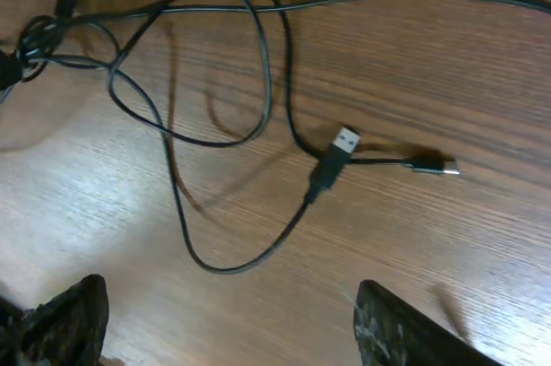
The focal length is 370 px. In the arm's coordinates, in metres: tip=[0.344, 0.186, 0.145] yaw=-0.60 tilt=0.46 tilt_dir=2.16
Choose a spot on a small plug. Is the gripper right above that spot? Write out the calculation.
Small plug: at (334, 160)
Going straight down, the gripper lands at: (335, 164)
Gap right in the picture ≈ 0.000 m
Gap up in the picture ≈ 0.002 m
Picture right, in the arm's axes = (cos(yaw), sin(yaw)) = (cos(-0.60), sin(-0.60)) = (0.825, -0.565)
Picture up, in the arm's axes = (-sin(yaw), cos(yaw)) = (0.565, 0.825)
Move = gap right × picture right + gap up × picture up = 0.000 × (0.825, -0.565) + 0.002 × (0.565, 0.825) = (0.001, 0.002) m
Target = tip + move = (0.344, 0.186) + (0.001, 0.002) = (0.345, 0.188) m
Length of the move = √(0.001² + 0.002²) = 0.002 m
Lined up (within 0.02 m)? 0.002 < 0.02, so yes
